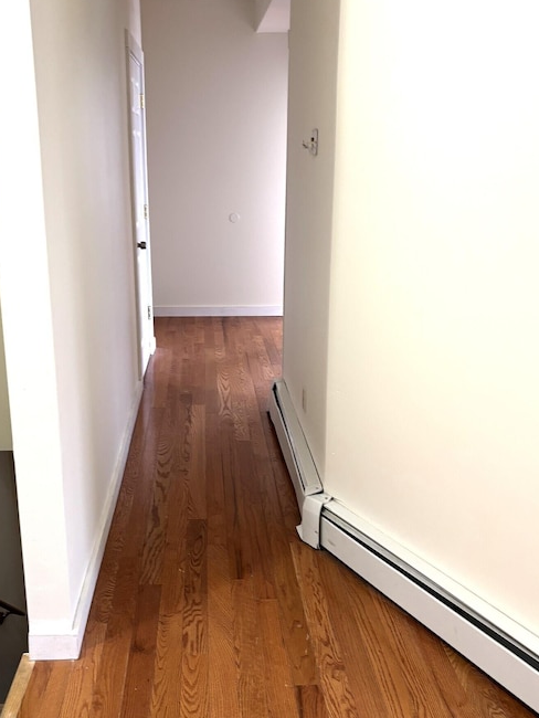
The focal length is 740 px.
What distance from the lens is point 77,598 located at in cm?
218

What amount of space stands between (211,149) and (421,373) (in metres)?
4.28

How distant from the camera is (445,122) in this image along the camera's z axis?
2.04m

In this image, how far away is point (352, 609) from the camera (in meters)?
2.35

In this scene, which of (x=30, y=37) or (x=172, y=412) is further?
(x=172, y=412)

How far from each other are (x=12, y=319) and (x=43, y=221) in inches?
10.3

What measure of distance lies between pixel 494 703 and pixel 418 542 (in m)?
0.52

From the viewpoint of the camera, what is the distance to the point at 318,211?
9.41ft

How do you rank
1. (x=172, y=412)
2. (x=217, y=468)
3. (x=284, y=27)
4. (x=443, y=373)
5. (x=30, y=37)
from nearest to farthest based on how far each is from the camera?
1. (x=30, y=37)
2. (x=443, y=373)
3. (x=217, y=468)
4. (x=172, y=412)
5. (x=284, y=27)

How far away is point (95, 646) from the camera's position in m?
2.16

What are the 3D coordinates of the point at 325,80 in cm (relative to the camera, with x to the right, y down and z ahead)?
(21, -103, 271)

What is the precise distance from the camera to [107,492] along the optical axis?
2.88 metres

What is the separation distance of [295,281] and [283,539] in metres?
1.32

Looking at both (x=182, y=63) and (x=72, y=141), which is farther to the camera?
(x=182, y=63)

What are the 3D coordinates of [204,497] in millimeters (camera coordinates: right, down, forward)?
(-275, 588, 3128)

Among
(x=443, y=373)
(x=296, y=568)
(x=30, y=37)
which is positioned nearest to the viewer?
(x=30, y=37)

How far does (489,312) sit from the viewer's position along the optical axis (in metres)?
1.98

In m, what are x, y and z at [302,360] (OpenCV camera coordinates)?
(0.15, 0.01, 3.40)

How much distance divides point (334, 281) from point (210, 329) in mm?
3450

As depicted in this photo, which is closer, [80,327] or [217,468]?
[80,327]

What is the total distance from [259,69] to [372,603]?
4.72 m

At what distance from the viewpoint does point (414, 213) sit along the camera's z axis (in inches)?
86.6

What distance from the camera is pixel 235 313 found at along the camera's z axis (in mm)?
6458
